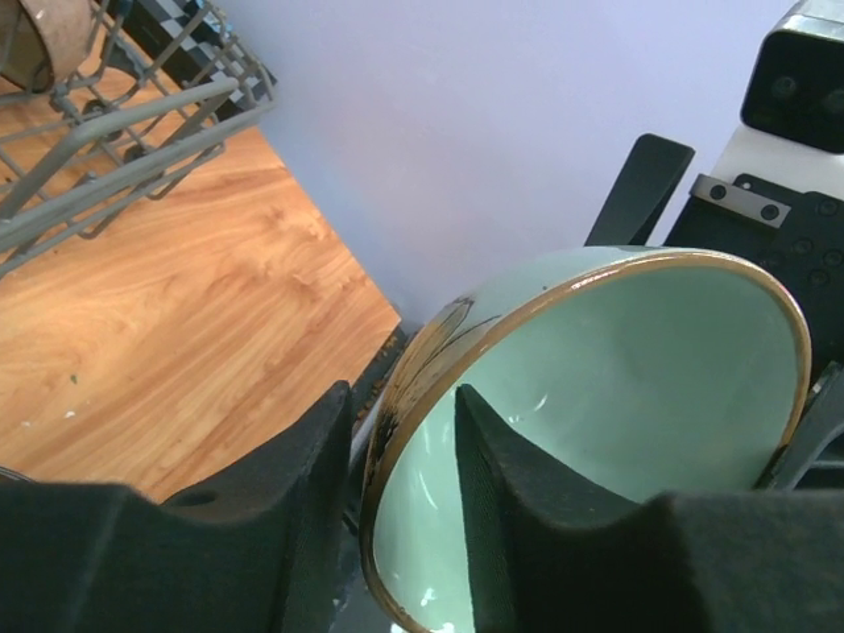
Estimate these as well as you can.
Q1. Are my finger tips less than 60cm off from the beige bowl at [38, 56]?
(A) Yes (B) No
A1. A

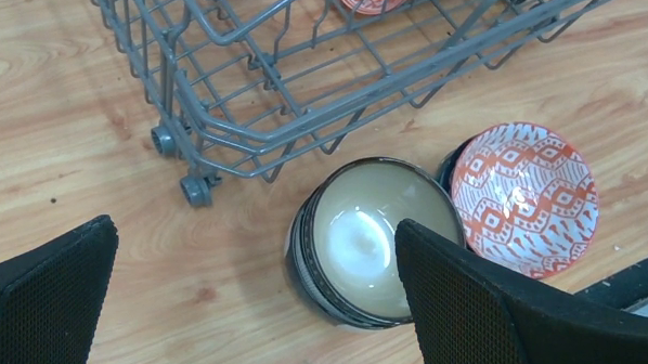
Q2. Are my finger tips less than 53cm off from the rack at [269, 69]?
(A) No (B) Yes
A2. B

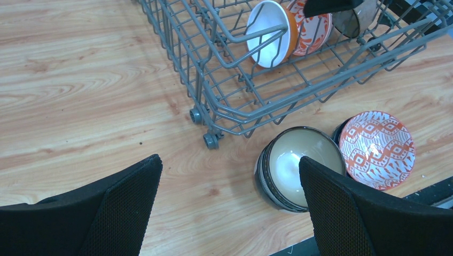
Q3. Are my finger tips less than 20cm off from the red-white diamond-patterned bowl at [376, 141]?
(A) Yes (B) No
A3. B

